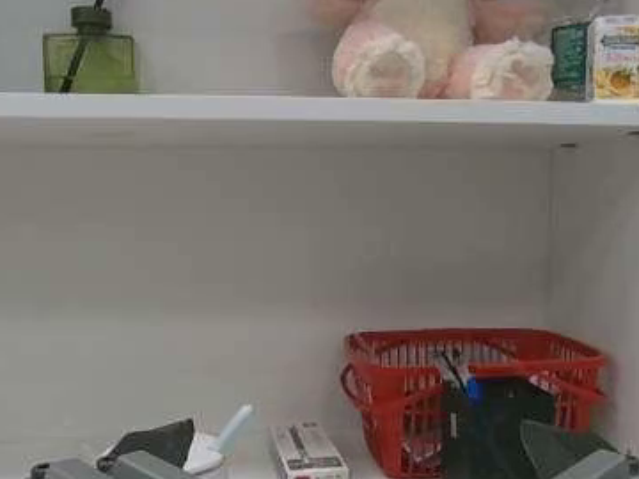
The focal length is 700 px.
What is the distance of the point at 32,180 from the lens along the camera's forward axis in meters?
0.751

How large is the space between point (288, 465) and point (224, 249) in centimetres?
25.8

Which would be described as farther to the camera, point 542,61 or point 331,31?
point 331,31

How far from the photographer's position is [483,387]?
611mm

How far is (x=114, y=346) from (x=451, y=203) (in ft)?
1.361

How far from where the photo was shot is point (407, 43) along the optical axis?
0.573m

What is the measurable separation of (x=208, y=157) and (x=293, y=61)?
0.141 m

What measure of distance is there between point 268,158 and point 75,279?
25.0 cm

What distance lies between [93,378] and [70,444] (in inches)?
2.98

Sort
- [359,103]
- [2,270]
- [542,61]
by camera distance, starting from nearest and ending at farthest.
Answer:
[359,103], [542,61], [2,270]

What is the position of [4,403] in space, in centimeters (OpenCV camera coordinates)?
(-34.7, 18.1, 75.7)

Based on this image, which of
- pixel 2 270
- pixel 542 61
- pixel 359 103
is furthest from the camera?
pixel 2 270

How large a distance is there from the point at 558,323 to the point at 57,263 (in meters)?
0.565

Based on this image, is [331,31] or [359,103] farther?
[331,31]

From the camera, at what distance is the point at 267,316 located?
0.786m

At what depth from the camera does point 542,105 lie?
563mm

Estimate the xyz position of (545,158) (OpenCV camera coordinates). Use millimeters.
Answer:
(265, -94, 815)

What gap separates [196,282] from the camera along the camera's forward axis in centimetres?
77.5

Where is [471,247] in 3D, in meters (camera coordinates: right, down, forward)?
(0.177, 0.010, 0.811)

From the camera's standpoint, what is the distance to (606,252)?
69.2 centimetres

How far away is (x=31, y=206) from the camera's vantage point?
0.752 meters

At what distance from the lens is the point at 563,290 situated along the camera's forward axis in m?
0.784

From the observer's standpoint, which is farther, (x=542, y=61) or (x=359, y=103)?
(x=542, y=61)
